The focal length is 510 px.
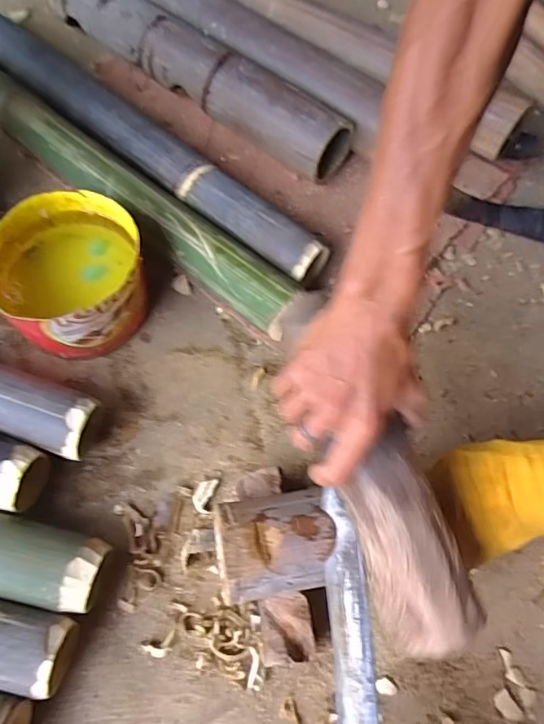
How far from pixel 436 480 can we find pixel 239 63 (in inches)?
21.55

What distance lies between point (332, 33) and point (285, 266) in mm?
357

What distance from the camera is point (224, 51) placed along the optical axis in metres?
0.646

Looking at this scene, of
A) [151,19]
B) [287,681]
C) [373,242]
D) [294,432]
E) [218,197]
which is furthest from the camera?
[151,19]

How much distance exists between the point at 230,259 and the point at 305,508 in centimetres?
27.4

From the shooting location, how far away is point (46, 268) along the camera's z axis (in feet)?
1.814

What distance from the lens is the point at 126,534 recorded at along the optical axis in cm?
48.6

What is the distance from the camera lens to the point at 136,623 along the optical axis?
0.457m

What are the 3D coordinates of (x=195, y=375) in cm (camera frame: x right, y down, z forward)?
(-8.5, 1.5, 56.2)

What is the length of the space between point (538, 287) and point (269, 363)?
0.349 metres

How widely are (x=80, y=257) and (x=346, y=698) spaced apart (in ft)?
1.615

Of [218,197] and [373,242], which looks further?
[218,197]

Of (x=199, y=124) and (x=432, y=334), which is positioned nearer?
(x=432, y=334)

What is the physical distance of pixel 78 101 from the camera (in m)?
0.638

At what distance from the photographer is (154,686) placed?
0.437 metres

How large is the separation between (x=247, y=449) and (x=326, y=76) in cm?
47.3

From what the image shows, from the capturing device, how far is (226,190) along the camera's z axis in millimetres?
588

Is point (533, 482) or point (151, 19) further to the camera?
point (151, 19)

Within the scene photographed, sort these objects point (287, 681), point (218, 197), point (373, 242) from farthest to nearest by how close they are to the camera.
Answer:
point (218, 197) → point (287, 681) → point (373, 242)

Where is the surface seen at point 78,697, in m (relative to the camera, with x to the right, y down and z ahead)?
(-0.163, 0.283, 0.427)

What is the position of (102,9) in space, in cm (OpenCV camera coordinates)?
(-23.5, -48.7, 70.2)

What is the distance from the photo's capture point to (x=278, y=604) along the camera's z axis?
0.443 metres

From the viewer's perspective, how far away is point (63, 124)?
0.616 metres
